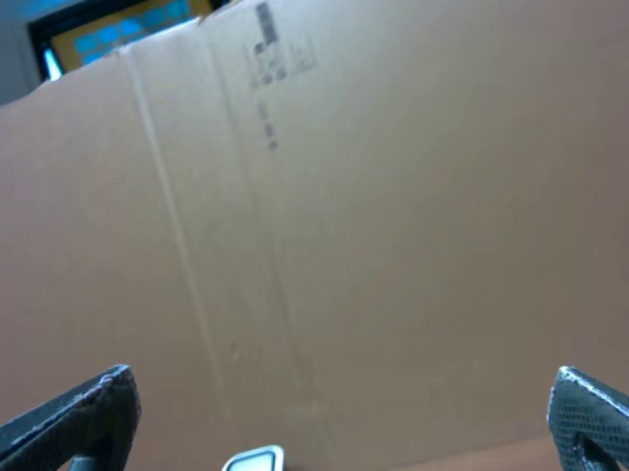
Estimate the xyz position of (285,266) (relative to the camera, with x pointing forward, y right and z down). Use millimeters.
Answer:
(657, -44, 47)

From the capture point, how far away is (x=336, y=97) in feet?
2.077

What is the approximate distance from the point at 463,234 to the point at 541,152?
0.158m

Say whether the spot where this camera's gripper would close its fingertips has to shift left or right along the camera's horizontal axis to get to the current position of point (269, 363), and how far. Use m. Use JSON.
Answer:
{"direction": "left", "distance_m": 0.075}

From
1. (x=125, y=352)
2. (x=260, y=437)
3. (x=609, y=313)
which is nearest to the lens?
(x=609, y=313)

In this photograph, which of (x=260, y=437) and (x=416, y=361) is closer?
(x=416, y=361)

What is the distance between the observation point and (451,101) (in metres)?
0.597

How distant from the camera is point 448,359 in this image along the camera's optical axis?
60.6 cm

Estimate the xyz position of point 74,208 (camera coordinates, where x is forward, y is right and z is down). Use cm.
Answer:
(73.4, -40.0, -4.5)

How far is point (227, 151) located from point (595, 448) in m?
0.648

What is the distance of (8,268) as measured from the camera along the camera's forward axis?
0.763 meters

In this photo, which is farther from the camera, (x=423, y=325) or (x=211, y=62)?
(x=211, y=62)

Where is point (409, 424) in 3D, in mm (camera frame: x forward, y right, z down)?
(620, 141, 280)

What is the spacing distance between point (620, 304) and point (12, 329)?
96.8 cm

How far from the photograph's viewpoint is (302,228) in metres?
0.649

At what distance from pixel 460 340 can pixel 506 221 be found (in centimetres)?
18.3

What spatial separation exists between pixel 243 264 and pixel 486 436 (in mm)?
441

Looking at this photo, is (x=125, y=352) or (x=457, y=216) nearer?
(x=457, y=216)

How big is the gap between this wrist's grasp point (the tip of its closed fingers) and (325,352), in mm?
571

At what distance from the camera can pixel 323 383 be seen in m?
0.649

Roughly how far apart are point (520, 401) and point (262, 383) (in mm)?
383

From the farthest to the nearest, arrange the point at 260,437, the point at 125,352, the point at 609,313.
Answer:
1. the point at 125,352
2. the point at 260,437
3. the point at 609,313

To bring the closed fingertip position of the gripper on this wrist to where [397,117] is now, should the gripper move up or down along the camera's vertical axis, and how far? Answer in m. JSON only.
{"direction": "up", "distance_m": 0.208}

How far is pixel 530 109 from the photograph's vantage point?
574 millimetres

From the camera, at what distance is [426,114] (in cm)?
60.5

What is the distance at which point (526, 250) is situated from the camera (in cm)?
58.0

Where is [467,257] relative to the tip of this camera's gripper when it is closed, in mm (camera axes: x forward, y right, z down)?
(503, 214, -3)
